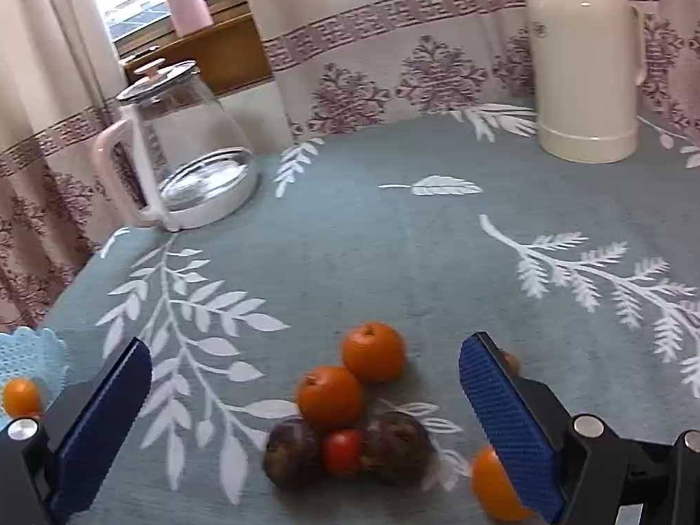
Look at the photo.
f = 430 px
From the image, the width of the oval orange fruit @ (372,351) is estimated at 3.9 cm.
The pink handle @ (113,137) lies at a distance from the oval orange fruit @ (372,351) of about 37.8 cm.
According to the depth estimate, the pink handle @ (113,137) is 45.6 cm from the camera.
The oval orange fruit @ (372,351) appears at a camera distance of 24.8 cm.
